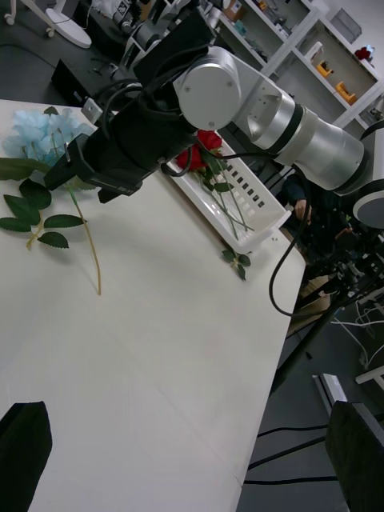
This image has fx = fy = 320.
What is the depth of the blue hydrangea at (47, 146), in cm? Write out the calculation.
True size ≈ 7.2 cm
Edge pixels: (46, 114), (49, 165)
Size in the image = √((49 − 46)² + (165 − 114)²) = 51 px
Depth = focal length × true size ÷ size in the image = 320 × 7.2 ÷ 51 = 45.2 cm
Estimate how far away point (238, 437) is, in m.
0.46
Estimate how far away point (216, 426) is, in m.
0.44
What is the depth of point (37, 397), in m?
0.32
